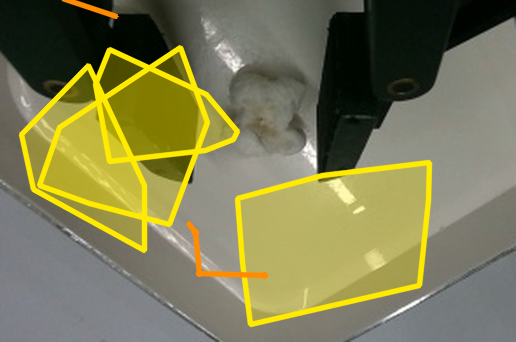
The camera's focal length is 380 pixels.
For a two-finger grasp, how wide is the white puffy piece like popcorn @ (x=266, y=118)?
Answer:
0.019 metres
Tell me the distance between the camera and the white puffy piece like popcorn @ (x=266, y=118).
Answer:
0.103 metres
